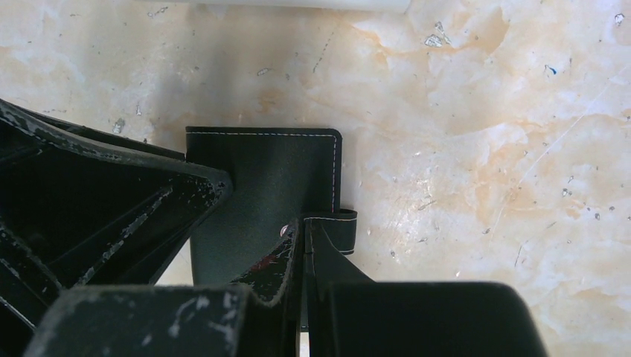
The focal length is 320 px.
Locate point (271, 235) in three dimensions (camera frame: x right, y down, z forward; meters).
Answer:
(-0.023, 0.029, 0.170)

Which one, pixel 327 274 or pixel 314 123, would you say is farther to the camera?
pixel 314 123

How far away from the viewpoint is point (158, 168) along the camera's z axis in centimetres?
11.8

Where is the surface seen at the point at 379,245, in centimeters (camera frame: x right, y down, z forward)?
(3.5, 3.5, 17.4)

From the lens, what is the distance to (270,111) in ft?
0.551

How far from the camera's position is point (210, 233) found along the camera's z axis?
17.1 centimetres

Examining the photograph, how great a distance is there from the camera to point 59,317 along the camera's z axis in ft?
0.103

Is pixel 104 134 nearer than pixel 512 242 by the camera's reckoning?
Yes

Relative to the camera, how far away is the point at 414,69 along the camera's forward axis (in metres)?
0.159

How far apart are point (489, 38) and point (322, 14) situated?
82 millimetres

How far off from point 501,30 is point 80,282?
0.199m

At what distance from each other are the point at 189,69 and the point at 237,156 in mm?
54

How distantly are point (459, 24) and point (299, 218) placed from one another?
123 mm

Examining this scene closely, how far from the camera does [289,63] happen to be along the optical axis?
16.3 cm

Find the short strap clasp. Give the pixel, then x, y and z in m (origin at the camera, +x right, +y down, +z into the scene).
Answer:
(344, 229), at (0.015, 0.025, 0.166)

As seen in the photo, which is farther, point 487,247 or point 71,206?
point 487,247

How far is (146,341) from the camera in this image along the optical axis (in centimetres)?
3.0

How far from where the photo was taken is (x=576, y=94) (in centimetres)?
15.5
